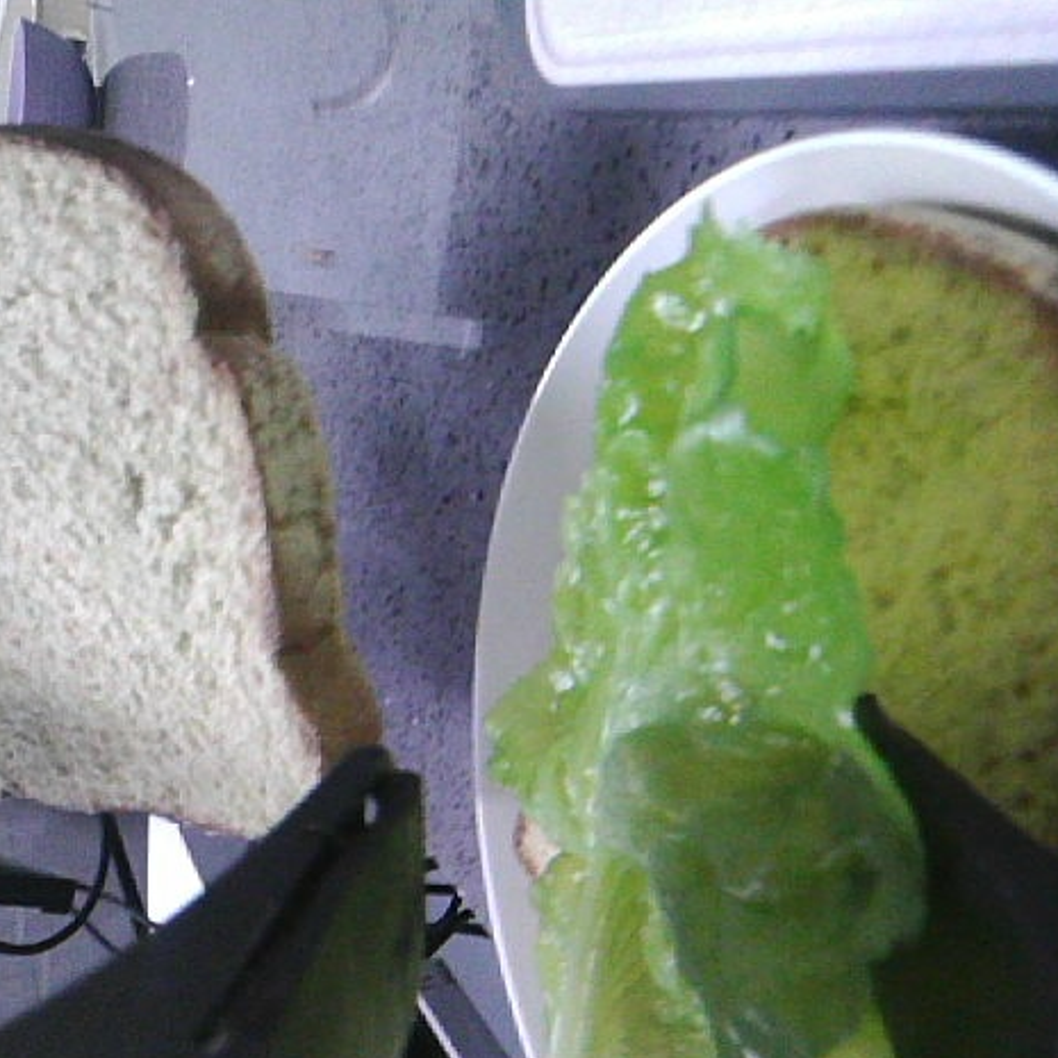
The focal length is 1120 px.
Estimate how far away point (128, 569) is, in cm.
21.4
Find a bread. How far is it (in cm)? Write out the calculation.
Location: (98, 419)
Endpoints: (35, 129), (175, 816)
Size in pixels = sqrt((175 - 35)**2 + (816 - 129)**2) = 701 px
Physical size ~ 13.5 cm
Distance from the camera = focal length * physical size / size in pixels = 1120 * 13.5 / 701 = 21.6 cm
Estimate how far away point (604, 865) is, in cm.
10.7
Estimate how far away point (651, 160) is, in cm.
24.1
